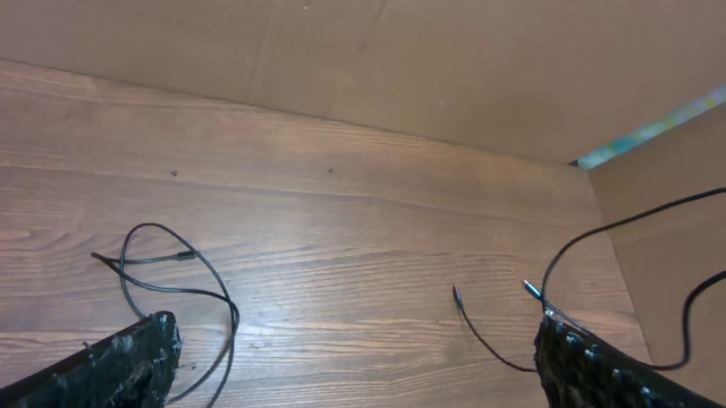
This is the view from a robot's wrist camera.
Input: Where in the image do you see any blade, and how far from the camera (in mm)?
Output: I can't tell, because I don't see any blade.
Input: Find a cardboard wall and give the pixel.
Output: (x=455, y=68)
